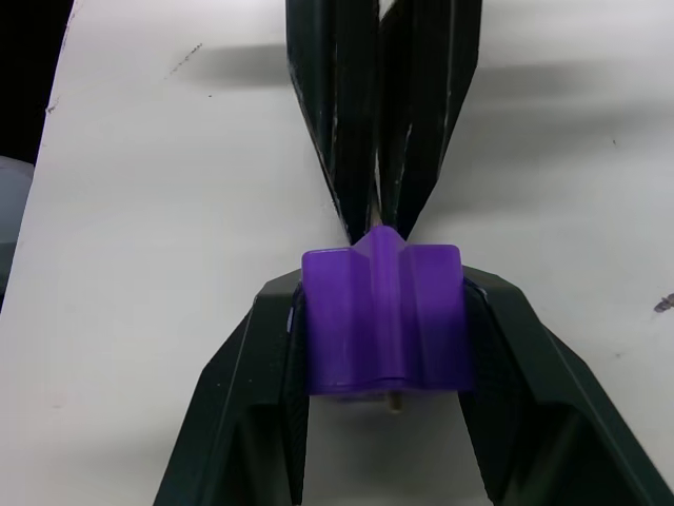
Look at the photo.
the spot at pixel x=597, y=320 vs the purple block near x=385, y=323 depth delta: 0.027 m
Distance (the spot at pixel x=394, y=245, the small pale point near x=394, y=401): 0.034 m
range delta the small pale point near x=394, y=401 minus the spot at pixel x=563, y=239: -0.024 m
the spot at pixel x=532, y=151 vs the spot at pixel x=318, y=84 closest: the spot at pixel x=318, y=84
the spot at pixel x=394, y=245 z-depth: 0.080 m
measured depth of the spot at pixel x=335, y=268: 0.081 m
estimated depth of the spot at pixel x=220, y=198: 0.117 m
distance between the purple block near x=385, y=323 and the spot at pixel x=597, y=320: 0.063 m
